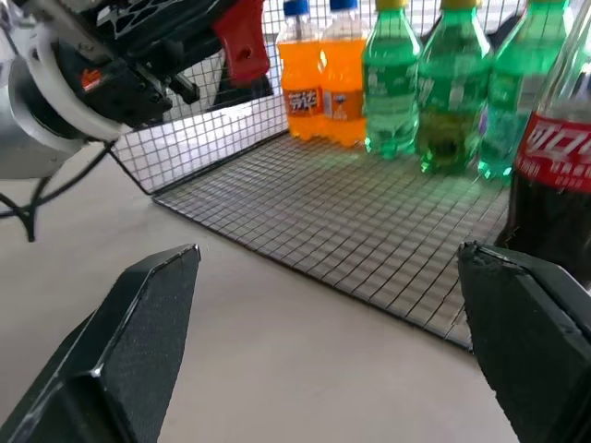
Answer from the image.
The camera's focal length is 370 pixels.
Question: Compute the depth of the surface at (509, 359) in camera coordinates. I need it in centimeters. Roughly is fine.
Answer: About 7 centimeters

Question: What depth does the camera see the surface at (333, 311) at? I need it in centimeters. Roughly is fine.
Answer: About 23 centimeters

Question: The surface at (370, 128) vs the surface at (114, 18): is the first one farther from the camera?
Answer: Yes

